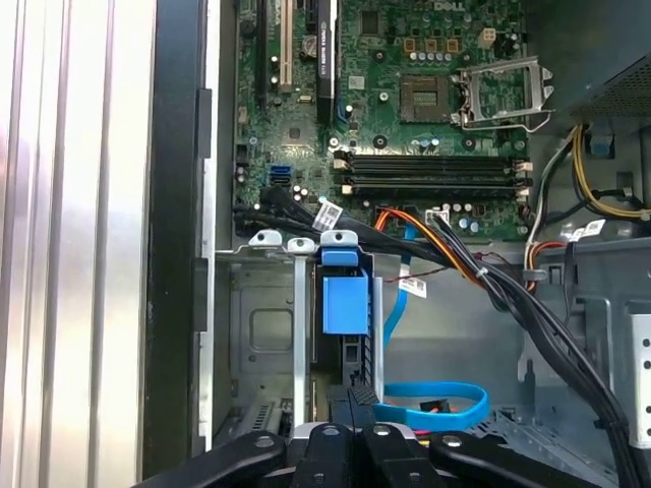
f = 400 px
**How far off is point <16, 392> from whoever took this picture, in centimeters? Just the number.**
33.0

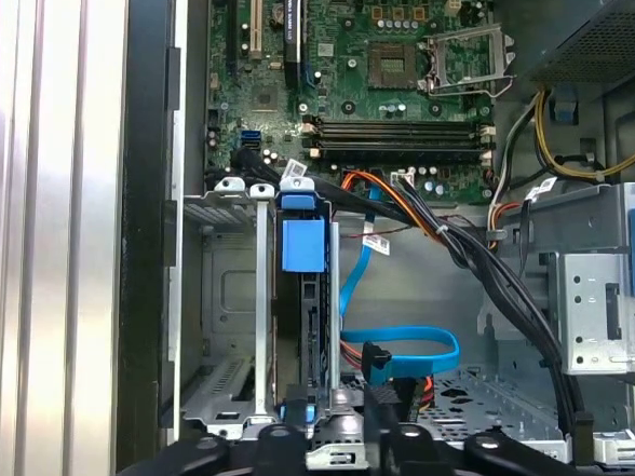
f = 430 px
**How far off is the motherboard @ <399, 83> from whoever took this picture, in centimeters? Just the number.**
36.8

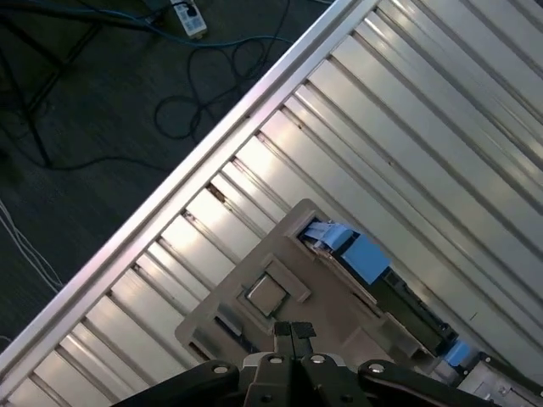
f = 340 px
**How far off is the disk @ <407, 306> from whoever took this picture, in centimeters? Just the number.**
21.9

